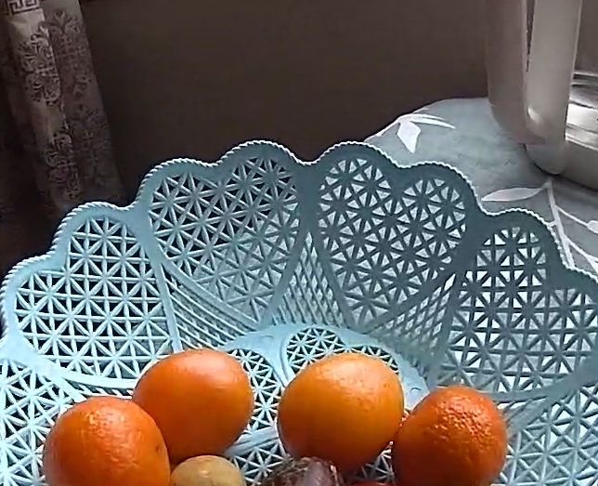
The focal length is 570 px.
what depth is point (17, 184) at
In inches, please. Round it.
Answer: 38
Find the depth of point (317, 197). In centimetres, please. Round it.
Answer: 25
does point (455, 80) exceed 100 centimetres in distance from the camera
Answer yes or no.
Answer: No
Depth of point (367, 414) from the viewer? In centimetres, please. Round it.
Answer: 17
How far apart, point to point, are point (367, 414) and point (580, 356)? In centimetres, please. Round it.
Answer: 8
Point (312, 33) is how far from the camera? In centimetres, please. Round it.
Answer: 70
